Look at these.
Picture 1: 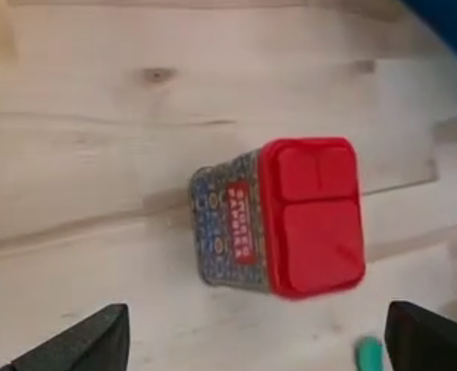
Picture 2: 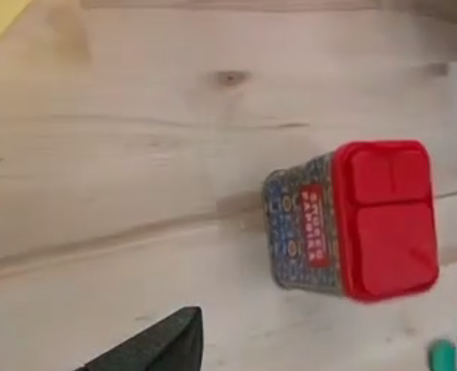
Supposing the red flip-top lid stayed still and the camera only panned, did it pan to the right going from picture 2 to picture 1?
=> Yes
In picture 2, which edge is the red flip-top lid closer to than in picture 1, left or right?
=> Right
